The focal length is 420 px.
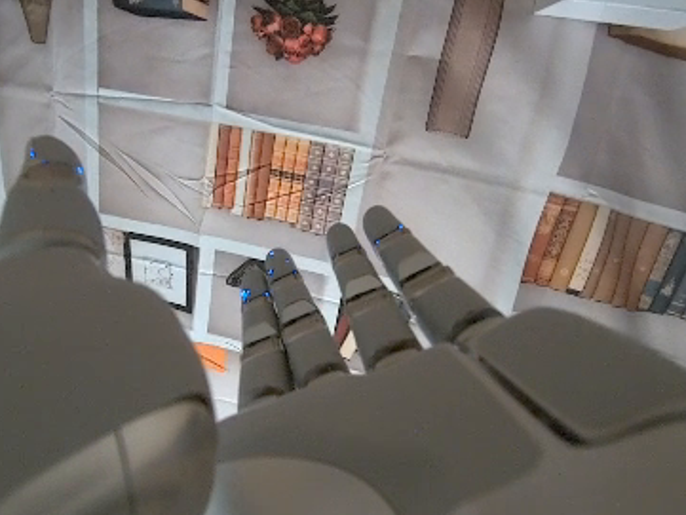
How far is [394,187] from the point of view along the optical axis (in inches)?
21.37

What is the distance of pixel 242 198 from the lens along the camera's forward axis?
0.55 metres

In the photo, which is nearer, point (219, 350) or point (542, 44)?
point (542, 44)

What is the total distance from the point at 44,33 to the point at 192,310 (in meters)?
0.39

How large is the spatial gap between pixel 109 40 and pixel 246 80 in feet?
0.59

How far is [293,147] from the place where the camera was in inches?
20.82

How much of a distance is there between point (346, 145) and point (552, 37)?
24.7 centimetres

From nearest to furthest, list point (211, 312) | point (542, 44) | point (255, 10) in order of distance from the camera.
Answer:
point (255, 10)
point (542, 44)
point (211, 312)

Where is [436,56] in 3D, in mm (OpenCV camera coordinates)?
(101, -212, 522)

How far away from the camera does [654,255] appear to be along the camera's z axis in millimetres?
604

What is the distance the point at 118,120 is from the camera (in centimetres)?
51.9

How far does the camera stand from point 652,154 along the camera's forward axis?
1.890 ft

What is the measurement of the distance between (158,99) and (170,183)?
98 mm

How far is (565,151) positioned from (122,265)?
593 millimetres

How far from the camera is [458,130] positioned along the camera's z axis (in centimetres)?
54.2

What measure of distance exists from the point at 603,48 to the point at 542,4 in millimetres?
93

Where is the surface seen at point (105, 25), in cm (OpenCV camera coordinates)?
(-29.5, -26.4, 48.9)

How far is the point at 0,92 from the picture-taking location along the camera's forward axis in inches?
19.94

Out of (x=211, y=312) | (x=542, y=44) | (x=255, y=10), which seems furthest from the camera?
(x=211, y=312)

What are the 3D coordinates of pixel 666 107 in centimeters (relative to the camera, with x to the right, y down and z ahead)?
(36.1, -15.7, 56.7)

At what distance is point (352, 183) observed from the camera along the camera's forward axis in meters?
0.54

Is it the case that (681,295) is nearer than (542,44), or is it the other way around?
(542,44)

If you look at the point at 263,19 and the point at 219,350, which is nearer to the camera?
the point at 263,19
